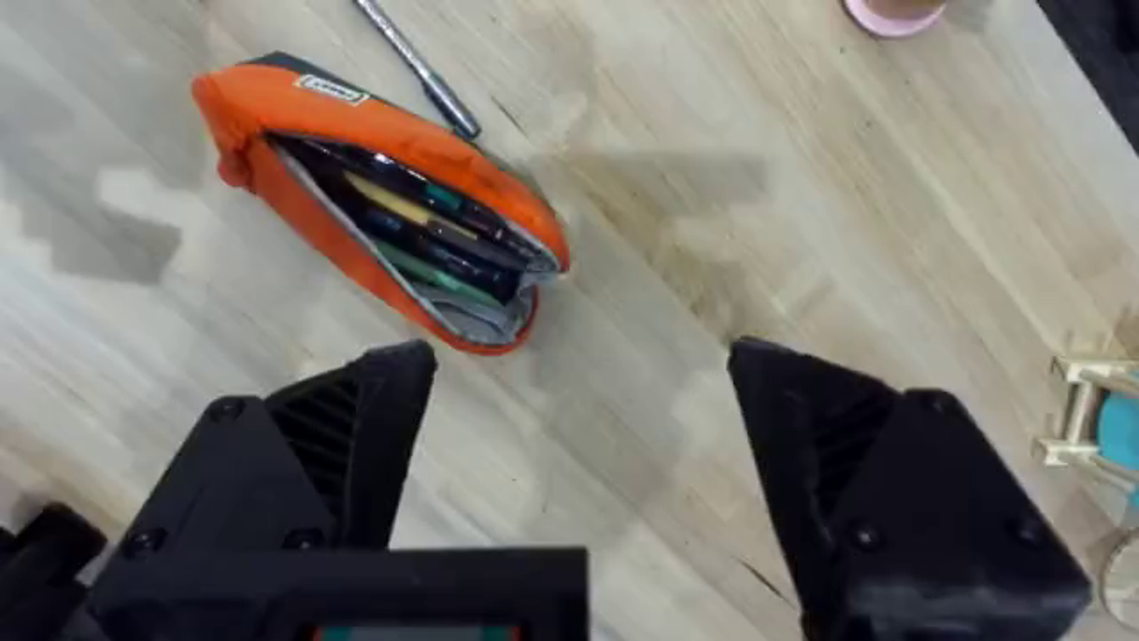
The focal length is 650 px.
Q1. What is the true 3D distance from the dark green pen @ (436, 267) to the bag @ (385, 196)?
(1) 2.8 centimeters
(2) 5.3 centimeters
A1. 2

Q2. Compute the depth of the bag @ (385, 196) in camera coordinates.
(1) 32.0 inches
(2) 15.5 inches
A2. 2

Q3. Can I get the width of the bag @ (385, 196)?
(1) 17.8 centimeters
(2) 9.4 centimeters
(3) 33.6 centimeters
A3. 2

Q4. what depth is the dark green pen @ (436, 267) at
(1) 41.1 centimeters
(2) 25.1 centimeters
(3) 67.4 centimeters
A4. 1

